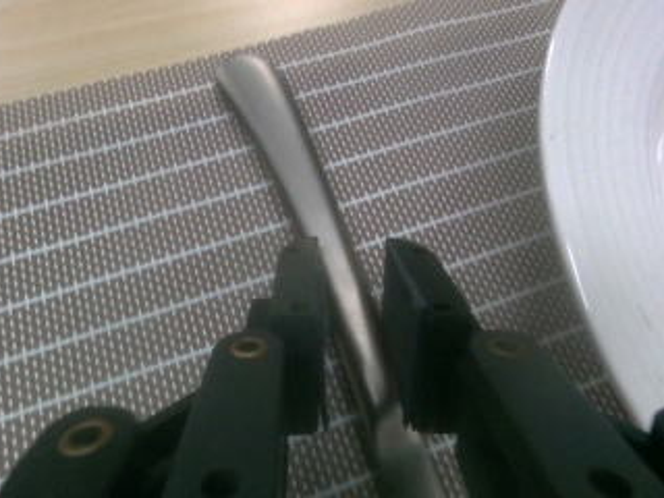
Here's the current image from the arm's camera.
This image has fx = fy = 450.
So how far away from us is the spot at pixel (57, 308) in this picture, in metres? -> 0.105 m or so.
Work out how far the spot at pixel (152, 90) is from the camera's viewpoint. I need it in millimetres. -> It's roughly 129 mm from the lens.
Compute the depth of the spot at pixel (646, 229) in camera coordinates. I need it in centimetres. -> Around 9.4 cm.
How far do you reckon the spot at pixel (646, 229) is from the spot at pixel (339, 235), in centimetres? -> Approximately 6.2 cm.
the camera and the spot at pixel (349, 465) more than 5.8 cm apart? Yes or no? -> Yes
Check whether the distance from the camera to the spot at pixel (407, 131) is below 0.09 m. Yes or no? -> No
